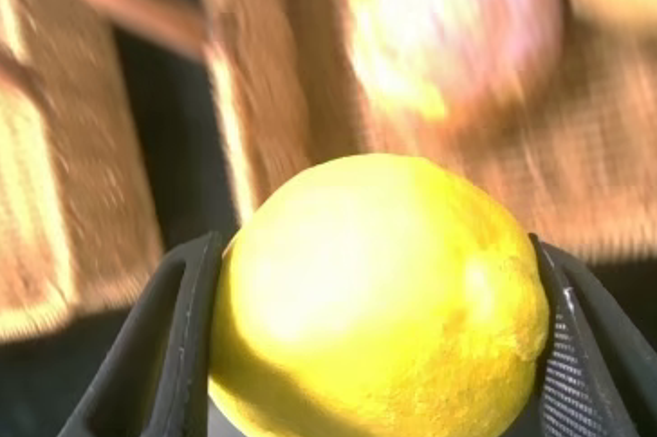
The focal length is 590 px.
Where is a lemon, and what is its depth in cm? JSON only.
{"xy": [383, 309], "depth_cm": 9.8}
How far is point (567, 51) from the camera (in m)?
0.221
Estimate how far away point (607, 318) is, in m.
0.105
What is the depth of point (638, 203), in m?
0.222
